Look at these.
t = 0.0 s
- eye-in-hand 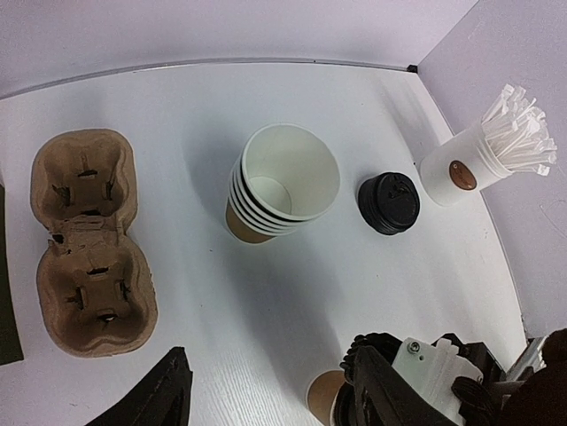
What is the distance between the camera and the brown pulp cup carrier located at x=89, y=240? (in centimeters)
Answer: 22.4 centimetres.
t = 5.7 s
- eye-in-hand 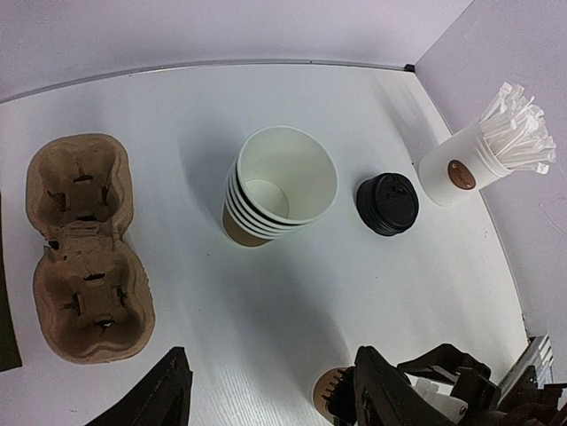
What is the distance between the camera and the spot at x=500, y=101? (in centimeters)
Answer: 31.6 centimetres.
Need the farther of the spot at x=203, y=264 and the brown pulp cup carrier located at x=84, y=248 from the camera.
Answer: The spot at x=203, y=264.
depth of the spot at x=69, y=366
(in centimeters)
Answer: 24.0 centimetres.
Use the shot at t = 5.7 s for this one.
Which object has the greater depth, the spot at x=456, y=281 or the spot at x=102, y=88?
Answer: The spot at x=456, y=281.
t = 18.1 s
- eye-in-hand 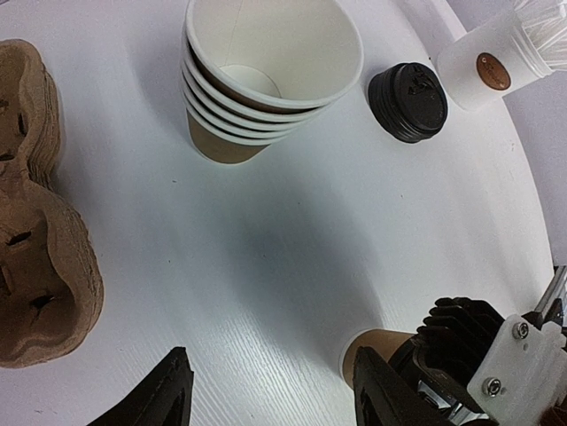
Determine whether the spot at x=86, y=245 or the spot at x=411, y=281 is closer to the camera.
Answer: The spot at x=86, y=245.
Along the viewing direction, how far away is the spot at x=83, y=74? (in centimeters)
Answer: 22.2 centimetres.
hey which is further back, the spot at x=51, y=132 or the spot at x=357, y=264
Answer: The spot at x=357, y=264.
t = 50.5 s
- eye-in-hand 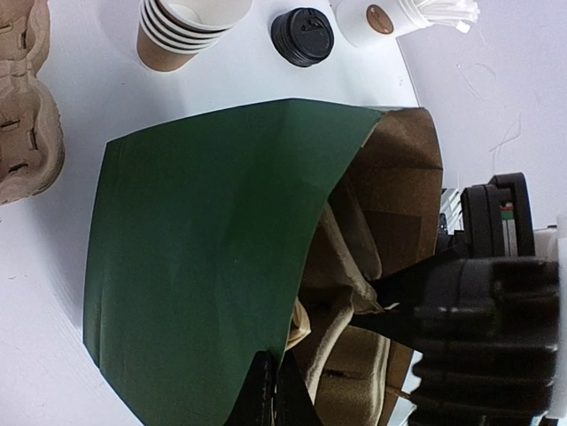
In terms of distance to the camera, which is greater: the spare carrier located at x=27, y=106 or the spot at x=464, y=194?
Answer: The spare carrier located at x=27, y=106.
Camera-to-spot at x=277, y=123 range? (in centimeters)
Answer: 9.7 centimetres.
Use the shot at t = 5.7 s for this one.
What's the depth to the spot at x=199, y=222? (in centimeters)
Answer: 34.9 centimetres.
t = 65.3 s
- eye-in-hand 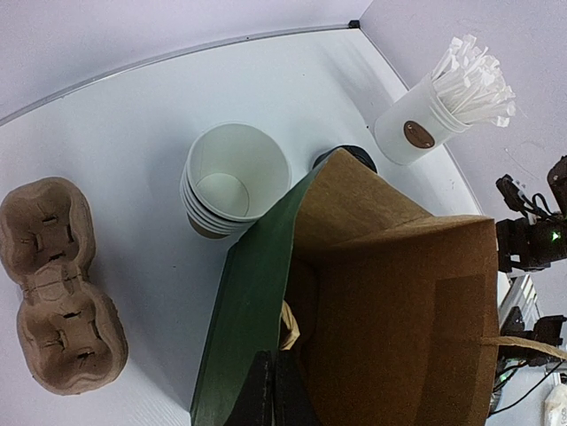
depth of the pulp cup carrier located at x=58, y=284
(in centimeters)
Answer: 22.5 centimetres.
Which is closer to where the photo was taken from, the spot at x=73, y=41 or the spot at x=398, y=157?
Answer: The spot at x=73, y=41.
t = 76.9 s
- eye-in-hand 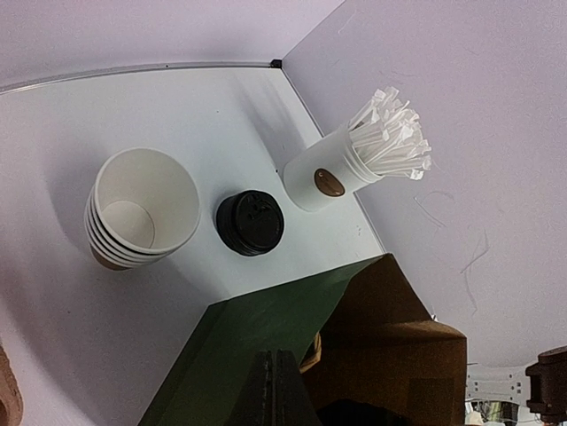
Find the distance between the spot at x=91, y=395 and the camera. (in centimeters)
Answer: 23.1 centimetres.
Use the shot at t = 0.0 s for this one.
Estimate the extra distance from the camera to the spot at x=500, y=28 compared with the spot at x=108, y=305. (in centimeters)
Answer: 18.5 centimetres.
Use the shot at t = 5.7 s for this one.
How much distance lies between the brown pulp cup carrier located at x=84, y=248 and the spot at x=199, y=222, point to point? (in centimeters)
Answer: 14.9 centimetres.
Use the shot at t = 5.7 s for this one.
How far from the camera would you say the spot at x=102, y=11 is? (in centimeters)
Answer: 29.7 centimetres.
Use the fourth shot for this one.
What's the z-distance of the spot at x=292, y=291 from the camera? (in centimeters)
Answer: 8.2 centimetres.
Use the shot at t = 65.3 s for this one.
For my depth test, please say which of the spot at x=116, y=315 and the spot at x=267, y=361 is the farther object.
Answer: The spot at x=116, y=315.
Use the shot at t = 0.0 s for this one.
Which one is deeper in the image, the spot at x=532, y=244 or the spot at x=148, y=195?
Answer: The spot at x=532, y=244.
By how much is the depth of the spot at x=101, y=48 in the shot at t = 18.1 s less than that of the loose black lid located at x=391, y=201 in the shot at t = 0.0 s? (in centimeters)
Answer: 17.3 centimetres.
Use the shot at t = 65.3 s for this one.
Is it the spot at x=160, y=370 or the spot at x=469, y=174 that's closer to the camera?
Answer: The spot at x=160, y=370.
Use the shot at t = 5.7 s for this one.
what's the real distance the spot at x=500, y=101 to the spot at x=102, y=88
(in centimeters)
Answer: 56.9 centimetres.
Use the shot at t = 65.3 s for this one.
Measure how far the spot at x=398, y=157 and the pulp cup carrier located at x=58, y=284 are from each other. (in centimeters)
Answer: 51.4 centimetres.
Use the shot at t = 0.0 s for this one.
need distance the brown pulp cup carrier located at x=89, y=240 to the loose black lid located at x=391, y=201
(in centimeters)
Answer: 37.1 centimetres.
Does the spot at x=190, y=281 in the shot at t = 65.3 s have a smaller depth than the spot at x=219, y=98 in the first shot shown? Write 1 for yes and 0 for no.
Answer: 1
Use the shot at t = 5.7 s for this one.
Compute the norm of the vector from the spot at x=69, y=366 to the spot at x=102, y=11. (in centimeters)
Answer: 43.4 centimetres.
